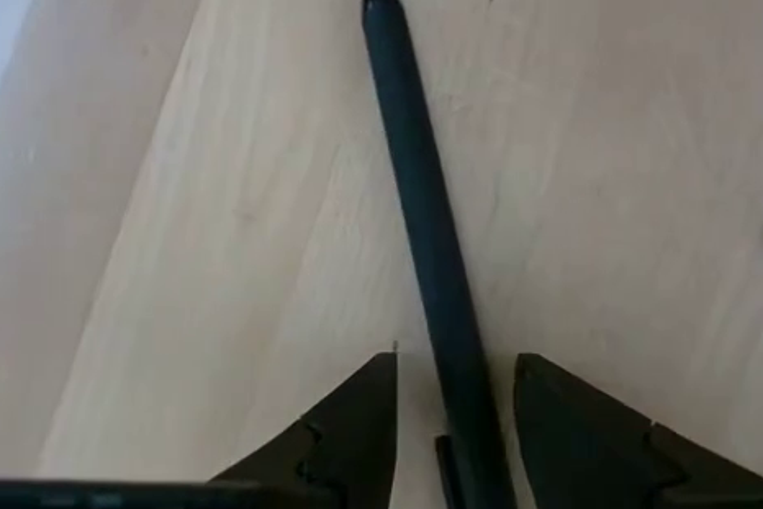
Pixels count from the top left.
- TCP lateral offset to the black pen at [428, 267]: 0.3cm to the left.
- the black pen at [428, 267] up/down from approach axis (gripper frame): 2.1cm up.
